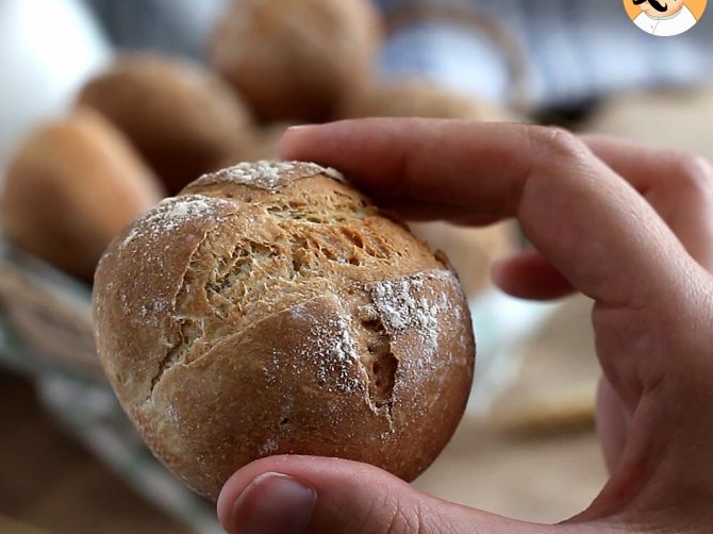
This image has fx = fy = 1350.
the crusty bread roll near x=282, y=328–pixel x=635, y=223 distance:
7.6cm
point-to-point distance pixel x=473, y=171–pixel x=684, y=453:
7.6cm
more distant: pixel x=684, y=453 or pixel x=473, y=171:
Pixel x=473, y=171
viewer distance to the crusty bread roll near x=282, y=328:
23.9cm
distance from camera to pixel x=310, y=226:
25.7cm
pixel x=635, y=223 depth (from camera):
26.3cm
